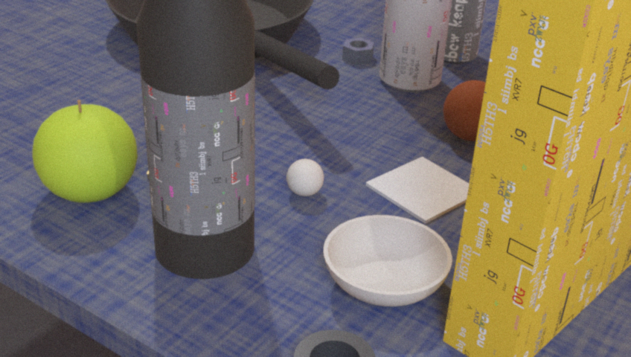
Operator: Compute the norm of the vector from the tile located at 421,189 to pixel 382,0.
Robot: Straight line: 17.6 in.
Operator: how far is it the ball located at 305,177 to the bowl located at 387,259
Robot: approx 4.1 in
Operator: Camera-to-bowl located at 387,259 range?
Robot: Depth: 25.2 in.
Operator: Can you measure the nut located at 358,50 to pixel 322,183?
Robot: The distance is about 10.4 in.
